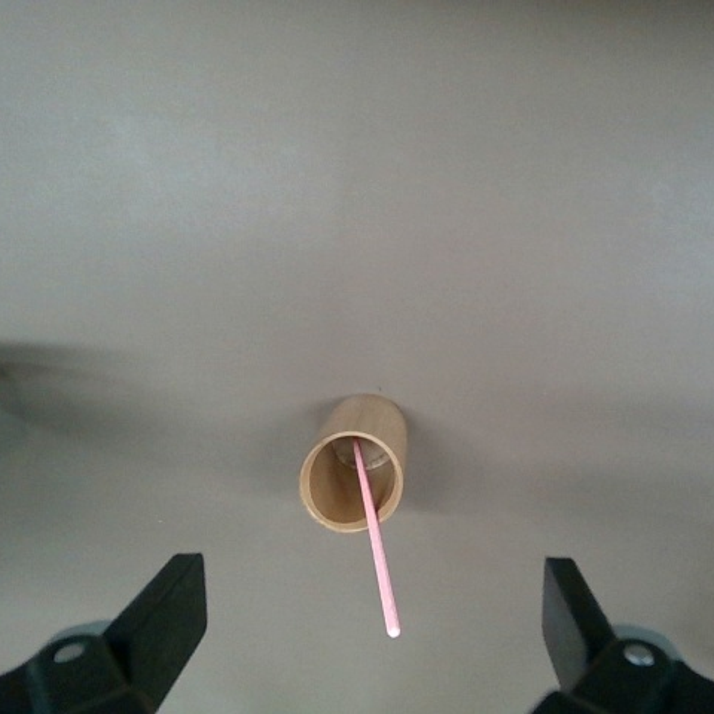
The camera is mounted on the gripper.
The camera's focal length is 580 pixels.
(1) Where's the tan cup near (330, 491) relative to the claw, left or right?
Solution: left
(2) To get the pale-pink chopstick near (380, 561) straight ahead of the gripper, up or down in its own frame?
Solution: down
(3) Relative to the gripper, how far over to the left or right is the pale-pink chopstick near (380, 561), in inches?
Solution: left by 0.5 inches
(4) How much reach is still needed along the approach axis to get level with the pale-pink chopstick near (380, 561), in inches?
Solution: 8.6 inches
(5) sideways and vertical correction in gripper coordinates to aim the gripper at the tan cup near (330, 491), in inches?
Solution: left by 2.3 inches / down by 3.4 inches
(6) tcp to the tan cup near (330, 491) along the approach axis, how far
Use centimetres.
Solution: 30.6 centimetres
